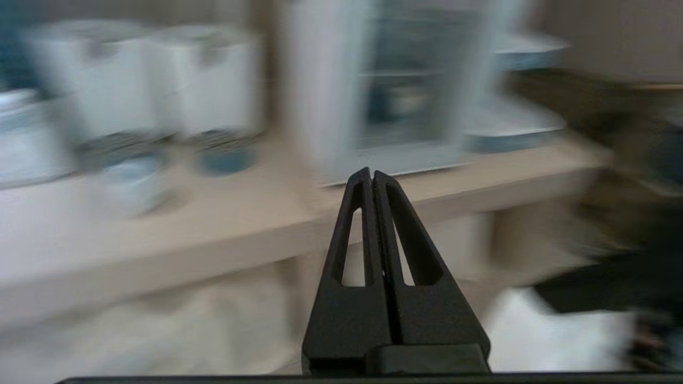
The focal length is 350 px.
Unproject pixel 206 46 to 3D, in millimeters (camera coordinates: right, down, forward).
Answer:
(-254, -276, 641)

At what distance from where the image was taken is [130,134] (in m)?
0.746

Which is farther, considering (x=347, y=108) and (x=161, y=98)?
(x=161, y=98)

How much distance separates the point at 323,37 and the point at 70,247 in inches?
21.32

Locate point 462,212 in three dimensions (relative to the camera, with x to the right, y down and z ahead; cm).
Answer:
(30.2, 4.3, 87.5)

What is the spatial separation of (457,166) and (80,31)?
85.5 cm

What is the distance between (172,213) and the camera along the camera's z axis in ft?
2.098

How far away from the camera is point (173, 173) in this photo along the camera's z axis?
29.02 inches

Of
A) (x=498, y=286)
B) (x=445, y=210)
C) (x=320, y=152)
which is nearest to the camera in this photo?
(x=320, y=152)

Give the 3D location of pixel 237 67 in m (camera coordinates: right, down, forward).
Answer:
(-0.226, -0.272, 0.740)

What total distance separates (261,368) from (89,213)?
0.544 metres

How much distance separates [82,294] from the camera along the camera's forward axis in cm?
55.4

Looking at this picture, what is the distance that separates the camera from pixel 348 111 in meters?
0.651

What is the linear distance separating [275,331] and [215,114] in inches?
23.14

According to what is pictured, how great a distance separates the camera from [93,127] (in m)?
0.723

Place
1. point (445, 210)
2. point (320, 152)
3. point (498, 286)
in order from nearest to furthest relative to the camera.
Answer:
1. point (320, 152)
2. point (445, 210)
3. point (498, 286)

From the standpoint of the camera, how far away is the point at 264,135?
2.944ft

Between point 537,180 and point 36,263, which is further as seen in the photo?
point 537,180

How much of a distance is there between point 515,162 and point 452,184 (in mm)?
261

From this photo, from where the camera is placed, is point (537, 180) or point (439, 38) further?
point (537, 180)

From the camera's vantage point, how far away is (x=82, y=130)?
28.90 inches

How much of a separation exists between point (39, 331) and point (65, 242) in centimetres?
34.8

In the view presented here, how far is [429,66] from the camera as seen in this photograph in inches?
32.94
